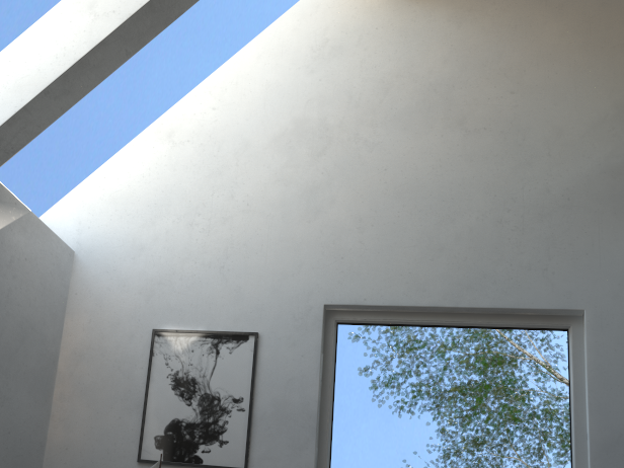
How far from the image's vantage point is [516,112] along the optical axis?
13.0 feet

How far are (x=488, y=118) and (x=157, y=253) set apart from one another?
1.53 meters

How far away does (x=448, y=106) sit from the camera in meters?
4.02

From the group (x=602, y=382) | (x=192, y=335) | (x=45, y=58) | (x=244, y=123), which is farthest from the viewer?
(x=244, y=123)

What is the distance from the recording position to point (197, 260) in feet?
12.8

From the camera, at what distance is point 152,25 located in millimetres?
3341

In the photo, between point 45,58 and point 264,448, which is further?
point 264,448

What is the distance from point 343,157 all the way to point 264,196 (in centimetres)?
38

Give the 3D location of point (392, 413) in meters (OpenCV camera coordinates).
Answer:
(0.31, 0.72, 3.63)

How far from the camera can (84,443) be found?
12.0 ft

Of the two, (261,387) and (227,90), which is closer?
(261,387)

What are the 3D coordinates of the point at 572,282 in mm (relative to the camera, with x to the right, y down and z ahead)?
(984, 192, 3648)

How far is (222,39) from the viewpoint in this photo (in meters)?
12.2

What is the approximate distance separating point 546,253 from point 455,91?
0.82 meters

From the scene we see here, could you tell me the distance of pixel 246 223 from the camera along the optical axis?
13.0ft

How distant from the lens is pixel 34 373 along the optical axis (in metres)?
3.60

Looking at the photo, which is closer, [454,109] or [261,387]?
[261,387]

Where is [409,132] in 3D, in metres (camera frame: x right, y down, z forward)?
(0.41, -0.43, 4.00)

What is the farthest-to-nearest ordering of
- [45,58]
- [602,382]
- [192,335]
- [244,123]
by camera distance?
[244,123], [192,335], [602,382], [45,58]

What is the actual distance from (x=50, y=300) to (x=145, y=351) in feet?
1.56

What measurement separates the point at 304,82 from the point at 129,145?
34.2 inches

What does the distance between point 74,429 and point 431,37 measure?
2.35 metres

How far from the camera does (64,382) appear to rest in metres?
3.78
